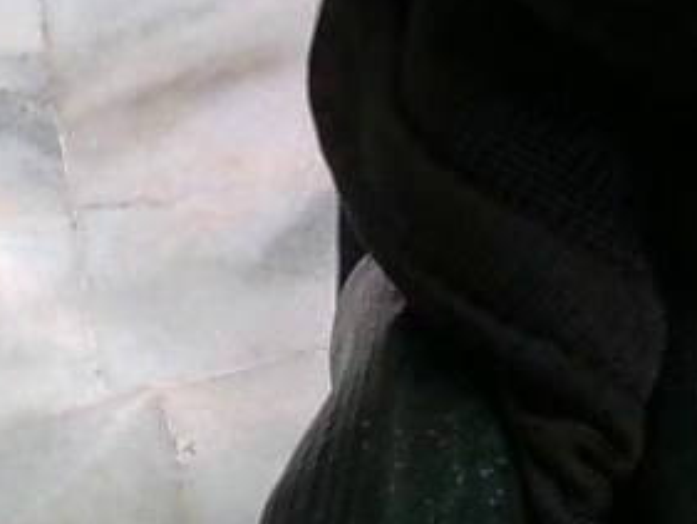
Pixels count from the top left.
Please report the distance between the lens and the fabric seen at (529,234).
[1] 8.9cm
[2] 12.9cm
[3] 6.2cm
[3] 6.2cm
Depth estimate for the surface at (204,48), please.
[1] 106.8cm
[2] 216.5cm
[1] 106.8cm
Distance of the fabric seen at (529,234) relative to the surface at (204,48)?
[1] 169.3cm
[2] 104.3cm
[2] 104.3cm
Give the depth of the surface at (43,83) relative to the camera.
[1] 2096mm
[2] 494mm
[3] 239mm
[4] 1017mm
[4] 1017mm
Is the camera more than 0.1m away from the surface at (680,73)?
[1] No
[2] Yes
[1] No
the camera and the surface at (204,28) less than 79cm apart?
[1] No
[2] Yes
[1] No
